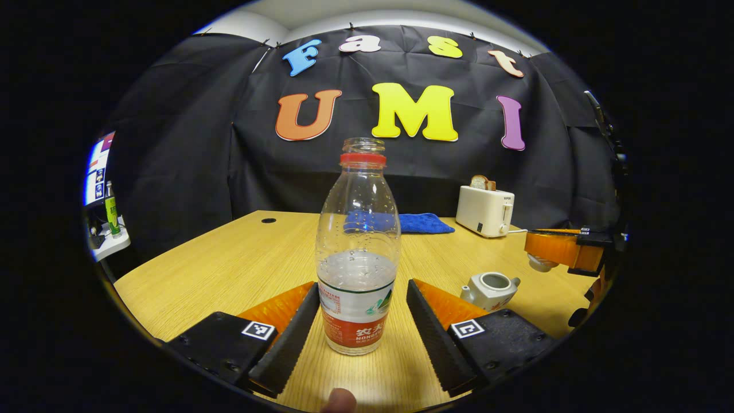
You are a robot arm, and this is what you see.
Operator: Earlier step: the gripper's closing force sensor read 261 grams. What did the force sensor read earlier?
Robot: 261 grams
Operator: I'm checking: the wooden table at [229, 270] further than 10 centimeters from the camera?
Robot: yes
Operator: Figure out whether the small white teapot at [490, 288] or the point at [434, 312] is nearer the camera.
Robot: point at [434, 312]
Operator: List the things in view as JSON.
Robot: ["plastic bottle", "gripper jaws", "table", "teapot", "toaster", "blue cloth", "colourful letters", "black curtain"]
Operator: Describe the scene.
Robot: A clear bottle stands on a wooden table between two black and orange gripper jaws. Behind it are a blue cloth, a white toaster and a small pale teapot. Colourful letters hang on a black curtain at the back.
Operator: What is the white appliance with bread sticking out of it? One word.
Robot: Toaster
